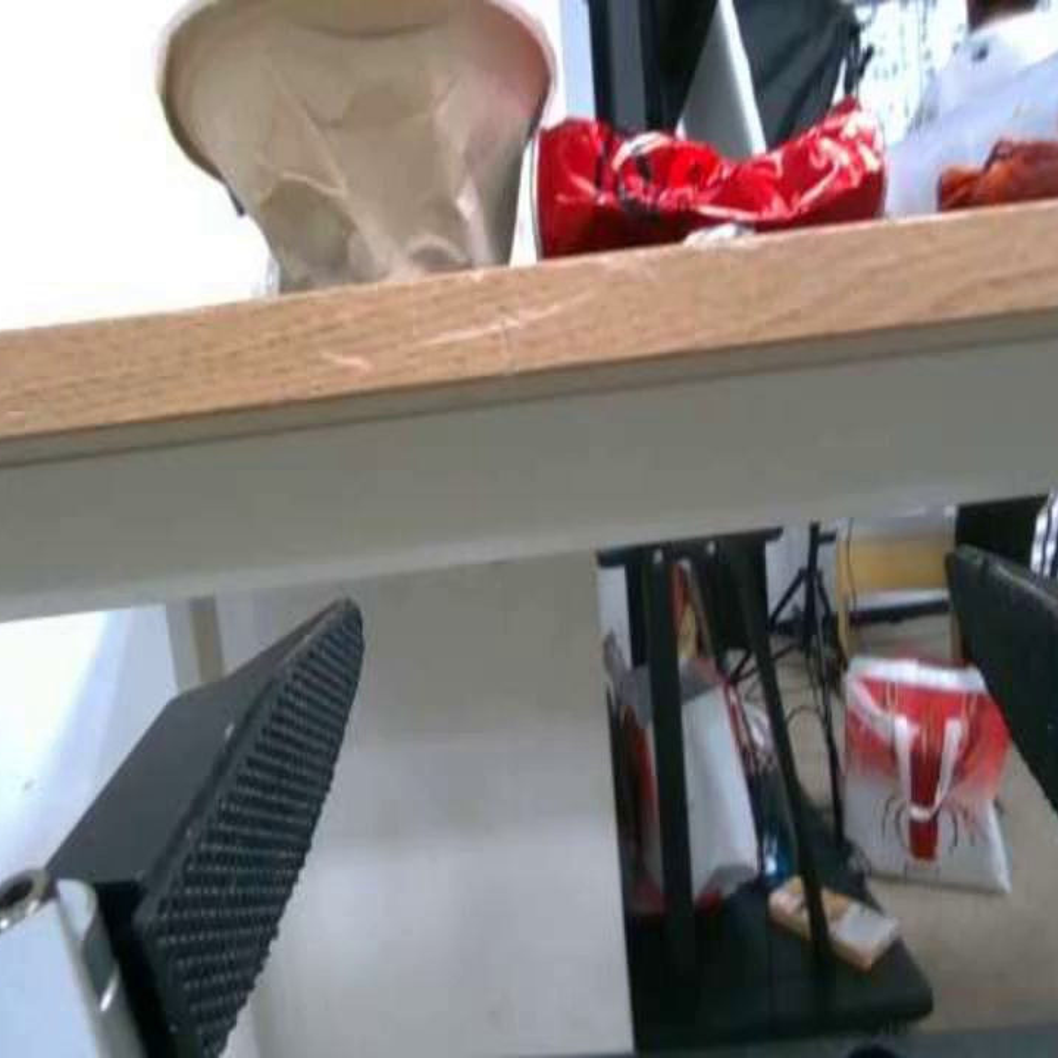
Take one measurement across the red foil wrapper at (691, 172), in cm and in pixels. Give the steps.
Physical span ~ 12.6 cm
Edge pixels: (536, 191), (882, 149)
Apparent span = sqrt((882 - 536)**2 + (191 - 149)**2) = 349 px
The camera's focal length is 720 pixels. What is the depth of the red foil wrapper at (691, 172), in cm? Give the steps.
Depth = focal length * physical span / apparent span = 720 * 12.6 / 349 = 26.0 cm
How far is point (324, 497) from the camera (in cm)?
28.7
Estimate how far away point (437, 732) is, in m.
0.874
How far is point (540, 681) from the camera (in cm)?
87.4
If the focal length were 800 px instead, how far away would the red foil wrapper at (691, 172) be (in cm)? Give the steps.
Depth = focal length * physical span / apparent span = 800 * 12.6 / 349 = 28.9 cm
